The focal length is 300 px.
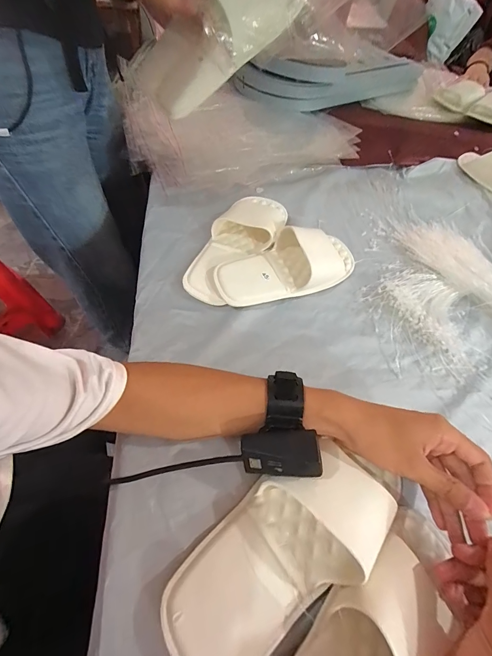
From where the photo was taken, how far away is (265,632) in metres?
0.264

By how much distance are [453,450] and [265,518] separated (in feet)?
0.596

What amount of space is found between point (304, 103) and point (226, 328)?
0.676 m

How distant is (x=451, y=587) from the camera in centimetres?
27.8

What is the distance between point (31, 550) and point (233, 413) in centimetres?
30.6

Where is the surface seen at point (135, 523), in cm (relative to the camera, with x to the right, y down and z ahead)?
(-10.1, 17.3, 30.5)

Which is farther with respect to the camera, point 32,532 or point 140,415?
point 32,532

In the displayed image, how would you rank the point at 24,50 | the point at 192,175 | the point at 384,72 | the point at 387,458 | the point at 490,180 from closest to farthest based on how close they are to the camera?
the point at 387,458
the point at 24,50
the point at 192,175
the point at 490,180
the point at 384,72

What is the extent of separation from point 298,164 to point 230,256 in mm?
303

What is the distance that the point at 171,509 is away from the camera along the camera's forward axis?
310 millimetres

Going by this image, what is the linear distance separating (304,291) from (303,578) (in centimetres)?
30.2

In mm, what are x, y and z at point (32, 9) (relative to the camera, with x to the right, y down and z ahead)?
(-310, -464, 375)

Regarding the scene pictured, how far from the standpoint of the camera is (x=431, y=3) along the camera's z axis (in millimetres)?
1485

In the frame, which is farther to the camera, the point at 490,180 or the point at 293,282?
the point at 490,180

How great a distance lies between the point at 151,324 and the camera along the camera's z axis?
0.404m

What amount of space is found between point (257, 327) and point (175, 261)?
0.549 ft

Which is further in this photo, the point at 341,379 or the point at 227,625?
the point at 341,379

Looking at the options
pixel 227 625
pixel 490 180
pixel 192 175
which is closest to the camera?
pixel 227 625

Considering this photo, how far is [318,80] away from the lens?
649 millimetres

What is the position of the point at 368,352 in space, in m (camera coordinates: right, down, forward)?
(0.161, 0.027, 0.409)

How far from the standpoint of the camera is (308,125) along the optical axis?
0.664 m

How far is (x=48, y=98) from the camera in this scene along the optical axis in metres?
0.414

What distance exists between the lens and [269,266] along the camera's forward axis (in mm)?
434
